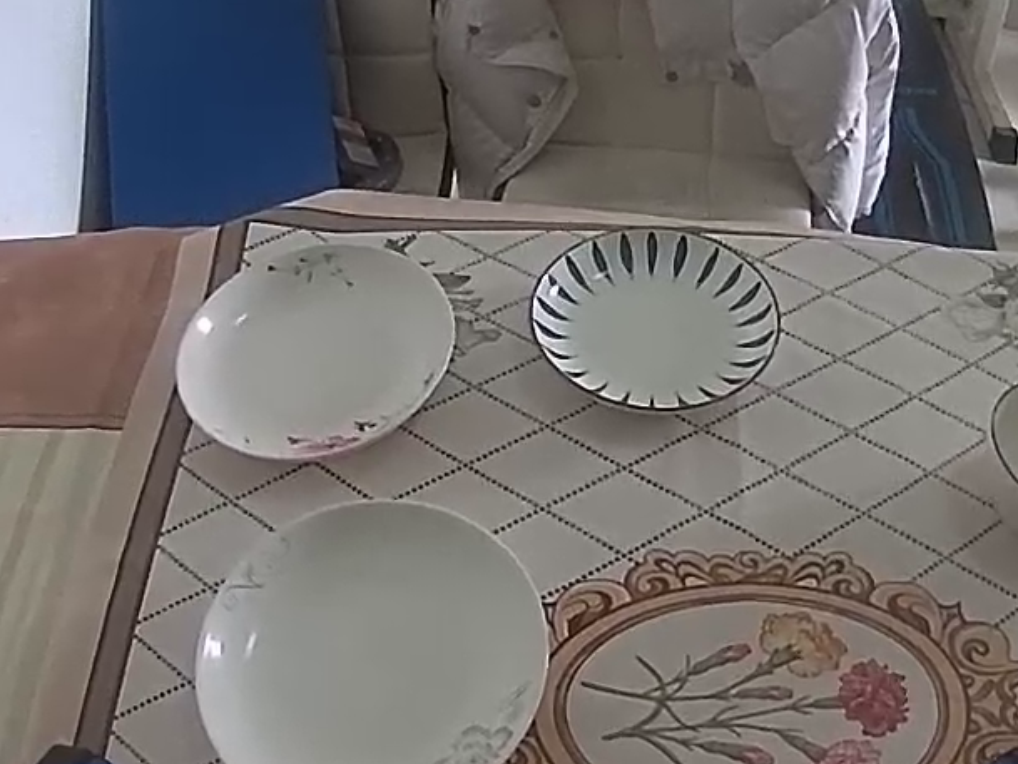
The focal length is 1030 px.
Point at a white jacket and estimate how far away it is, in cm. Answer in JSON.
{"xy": [677, 32], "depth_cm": 118.2}
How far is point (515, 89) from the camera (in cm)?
123.7
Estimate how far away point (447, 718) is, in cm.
57.1
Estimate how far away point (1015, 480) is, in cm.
58.8
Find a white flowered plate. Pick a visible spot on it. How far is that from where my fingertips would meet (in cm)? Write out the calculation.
Where the fingertips would meet: at (544, 719), depth ≈ 13.1 cm
White flowered plate: at (315, 348), depth ≈ 74.5 cm
Forward = object depth − fingertip depth = 74.5 − 13.1 = 61.4 cm
Right of the fingertips ≈ -17.1 cm
Down from the fingertips ≈ -11.1 cm
Straight-line distance = √(forward² + right² + down²) = √(61.4² + (-17.1)² + (-11.1)²) = 64.7 cm
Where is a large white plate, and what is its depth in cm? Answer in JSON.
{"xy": [370, 657], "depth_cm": 59.7}
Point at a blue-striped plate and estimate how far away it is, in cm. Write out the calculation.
Pixel: (654, 321)
Edge pixels: (529, 320), (781, 320)
Apparent size = 781 − 529 = 252 px
Real size ≈ 18.4 cm
Depth = focal length × real size / apparent size = 1030 × 18.4 / 252 = 75.2 cm
